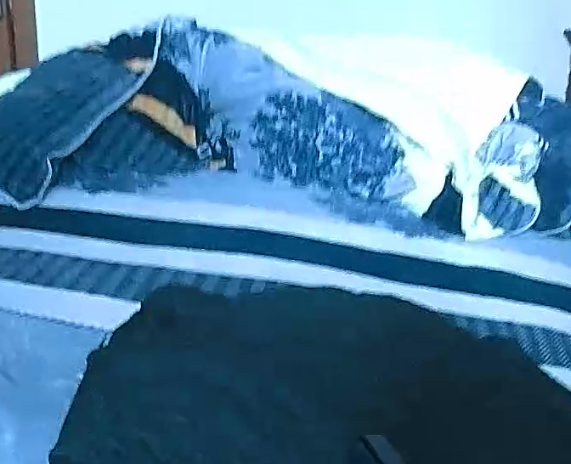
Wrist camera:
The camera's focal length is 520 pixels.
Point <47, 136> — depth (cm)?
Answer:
96.0
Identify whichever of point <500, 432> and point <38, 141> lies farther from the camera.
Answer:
point <38, 141>
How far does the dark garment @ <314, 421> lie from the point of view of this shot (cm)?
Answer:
42.6
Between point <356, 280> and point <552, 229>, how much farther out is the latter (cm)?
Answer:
24.7
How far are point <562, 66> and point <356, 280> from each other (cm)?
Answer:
197.0
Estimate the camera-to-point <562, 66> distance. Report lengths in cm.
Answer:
210.3
